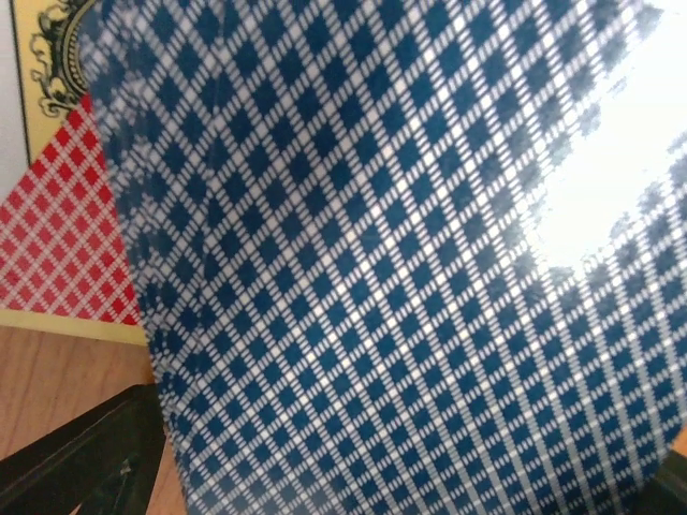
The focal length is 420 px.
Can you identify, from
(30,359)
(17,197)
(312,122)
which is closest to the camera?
(312,122)

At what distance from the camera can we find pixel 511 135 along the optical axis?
41 mm

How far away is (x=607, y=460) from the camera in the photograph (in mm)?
55

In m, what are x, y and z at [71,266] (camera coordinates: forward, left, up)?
(0.066, 0.043, -0.001)

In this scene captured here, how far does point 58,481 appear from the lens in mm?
60

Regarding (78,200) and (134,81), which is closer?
(134,81)

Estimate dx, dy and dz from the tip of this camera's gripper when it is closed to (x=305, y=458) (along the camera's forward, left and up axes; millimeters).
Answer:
(-40, 5, 8)

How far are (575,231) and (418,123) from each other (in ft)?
0.07

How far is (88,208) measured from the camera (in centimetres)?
6.3

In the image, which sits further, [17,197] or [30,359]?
[30,359]

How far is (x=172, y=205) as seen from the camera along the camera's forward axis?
0.148ft

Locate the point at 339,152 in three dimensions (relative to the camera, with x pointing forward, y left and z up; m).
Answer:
(0.042, 0.000, 0.011)

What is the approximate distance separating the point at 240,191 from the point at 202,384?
25 mm

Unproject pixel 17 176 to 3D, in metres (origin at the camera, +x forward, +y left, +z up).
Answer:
(0.061, 0.048, 0.012)

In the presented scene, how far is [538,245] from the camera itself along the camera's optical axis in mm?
45

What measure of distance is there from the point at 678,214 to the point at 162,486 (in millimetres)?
119

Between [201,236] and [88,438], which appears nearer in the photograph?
[201,236]

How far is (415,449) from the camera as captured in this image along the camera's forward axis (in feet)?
0.18

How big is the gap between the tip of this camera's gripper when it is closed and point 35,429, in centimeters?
7.4

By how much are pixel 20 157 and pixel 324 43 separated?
5.0cm

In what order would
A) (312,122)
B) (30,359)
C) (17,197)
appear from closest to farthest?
(312,122) → (17,197) → (30,359)

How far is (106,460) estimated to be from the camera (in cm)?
7.1

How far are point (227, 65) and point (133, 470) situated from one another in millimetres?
78

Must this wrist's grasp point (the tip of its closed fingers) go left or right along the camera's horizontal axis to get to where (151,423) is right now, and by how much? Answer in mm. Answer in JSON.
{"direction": "left", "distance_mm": 39}

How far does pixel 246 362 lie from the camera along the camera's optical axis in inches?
2.01

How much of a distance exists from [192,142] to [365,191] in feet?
0.06
